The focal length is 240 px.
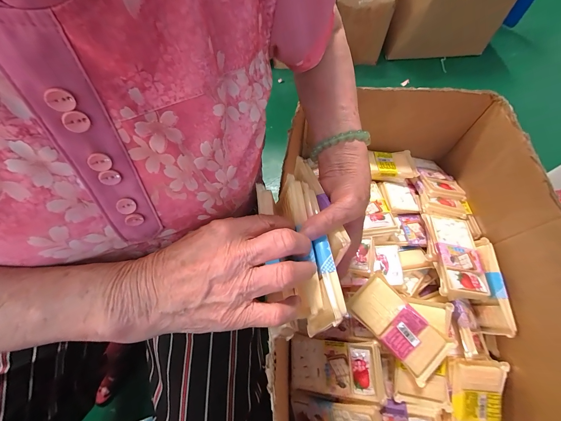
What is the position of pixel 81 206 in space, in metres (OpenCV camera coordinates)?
(-0.140, -0.003, 0.170)

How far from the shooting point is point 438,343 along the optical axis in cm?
33.6

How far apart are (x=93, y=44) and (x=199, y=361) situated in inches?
12.43

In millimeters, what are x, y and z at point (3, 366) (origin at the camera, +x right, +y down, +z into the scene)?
(-342, 192, 299)

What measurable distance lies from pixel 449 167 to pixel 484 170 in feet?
0.245

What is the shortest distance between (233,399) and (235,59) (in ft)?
1.169

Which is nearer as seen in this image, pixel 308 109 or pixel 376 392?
pixel 308 109

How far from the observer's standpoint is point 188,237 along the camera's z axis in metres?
0.181

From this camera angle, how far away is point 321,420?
1.175 ft

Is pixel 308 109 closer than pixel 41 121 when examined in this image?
No

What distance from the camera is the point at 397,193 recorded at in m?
0.500

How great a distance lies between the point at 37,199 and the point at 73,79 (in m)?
0.080

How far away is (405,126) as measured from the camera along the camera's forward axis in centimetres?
52.2

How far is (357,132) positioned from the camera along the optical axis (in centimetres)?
27.4

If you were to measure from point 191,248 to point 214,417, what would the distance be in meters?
0.236

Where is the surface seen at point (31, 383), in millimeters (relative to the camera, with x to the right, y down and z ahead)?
(-325, 226, 317)

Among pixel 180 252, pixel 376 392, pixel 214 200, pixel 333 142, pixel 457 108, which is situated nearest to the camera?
pixel 180 252

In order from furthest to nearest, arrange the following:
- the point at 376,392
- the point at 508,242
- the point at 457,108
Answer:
the point at 457,108 → the point at 508,242 → the point at 376,392

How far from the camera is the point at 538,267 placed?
1.102ft

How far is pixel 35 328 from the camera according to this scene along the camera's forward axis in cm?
16.0

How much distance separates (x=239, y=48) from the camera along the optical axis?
0.585 feet

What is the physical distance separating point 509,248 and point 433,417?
0.891ft

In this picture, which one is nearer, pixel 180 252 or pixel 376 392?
pixel 180 252
